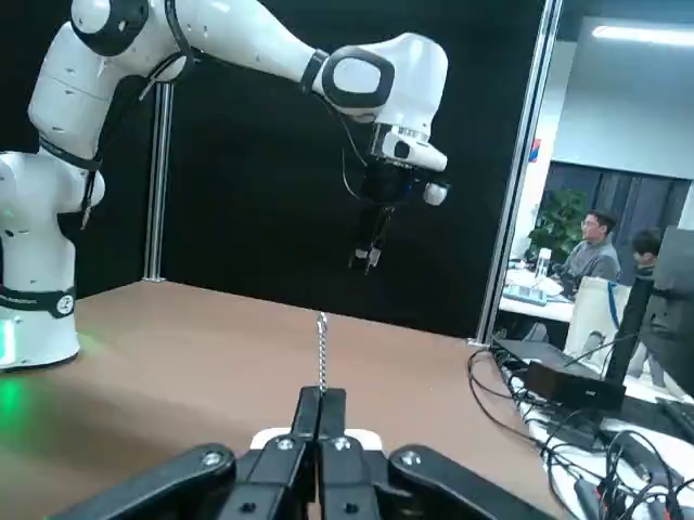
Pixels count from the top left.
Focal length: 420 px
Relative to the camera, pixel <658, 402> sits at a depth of 109.7 centimetres.
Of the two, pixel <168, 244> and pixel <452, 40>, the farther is pixel <168, 244>.
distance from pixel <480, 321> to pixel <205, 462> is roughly 134.8 centimetres
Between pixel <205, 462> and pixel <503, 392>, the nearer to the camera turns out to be pixel <205, 462>.
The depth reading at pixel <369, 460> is 10.9 centimetres.
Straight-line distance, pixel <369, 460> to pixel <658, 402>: 131.8 centimetres.
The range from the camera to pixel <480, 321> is 135.8 centimetres.
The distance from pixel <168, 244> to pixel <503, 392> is 119.7 centimetres.
